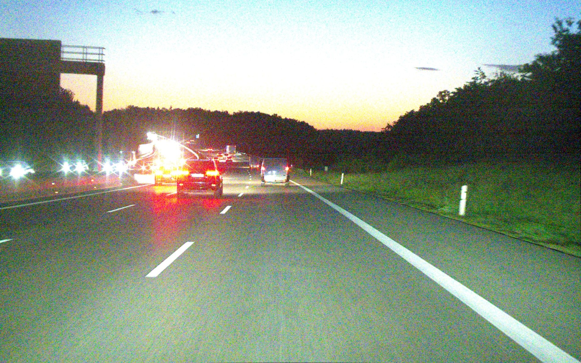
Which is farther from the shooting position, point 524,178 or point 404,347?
point 524,178

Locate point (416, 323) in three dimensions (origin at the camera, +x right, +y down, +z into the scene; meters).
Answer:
(1.23, 1.39, 9.96)

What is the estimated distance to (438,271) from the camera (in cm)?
1486

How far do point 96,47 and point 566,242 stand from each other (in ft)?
161

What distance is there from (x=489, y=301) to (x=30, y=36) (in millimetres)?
58593

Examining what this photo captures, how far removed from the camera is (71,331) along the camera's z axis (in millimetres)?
9272

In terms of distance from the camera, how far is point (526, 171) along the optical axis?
42.9 meters

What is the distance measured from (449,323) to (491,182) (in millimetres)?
37015

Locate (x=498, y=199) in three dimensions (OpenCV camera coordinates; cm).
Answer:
(766, 77, 3777)

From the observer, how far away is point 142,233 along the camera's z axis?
21.7 meters

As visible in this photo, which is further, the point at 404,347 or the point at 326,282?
the point at 326,282

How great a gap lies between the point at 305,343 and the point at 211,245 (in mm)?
10384

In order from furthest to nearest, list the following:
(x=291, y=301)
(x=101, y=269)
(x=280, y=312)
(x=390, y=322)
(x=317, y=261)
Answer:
(x=317, y=261), (x=101, y=269), (x=291, y=301), (x=280, y=312), (x=390, y=322)

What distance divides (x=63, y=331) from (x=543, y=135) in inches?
2646

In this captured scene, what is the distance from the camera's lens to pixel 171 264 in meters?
15.3

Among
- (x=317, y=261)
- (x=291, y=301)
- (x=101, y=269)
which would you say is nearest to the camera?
(x=291, y=301)

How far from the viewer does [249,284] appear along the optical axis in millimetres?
13114

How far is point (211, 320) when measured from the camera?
389 inches

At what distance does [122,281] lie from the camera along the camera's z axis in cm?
1304

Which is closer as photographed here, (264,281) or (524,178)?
(264,281)

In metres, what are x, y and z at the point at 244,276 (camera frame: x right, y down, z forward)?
(-0.59, 1.32, 13.91)

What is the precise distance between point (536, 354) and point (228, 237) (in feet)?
42.1

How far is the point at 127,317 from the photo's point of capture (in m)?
10.1
